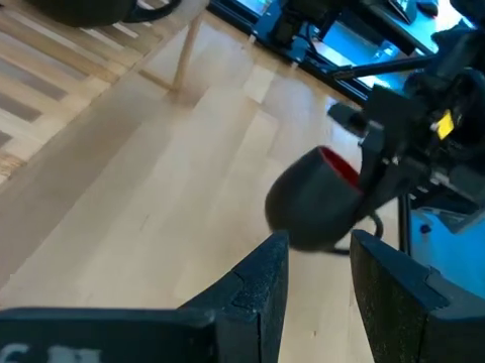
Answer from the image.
The red-lined dark mug seen at x=315, y=197: how far in front of the fingers, along the direction the hand points? Report lengths in cm. Just the number. 21.7
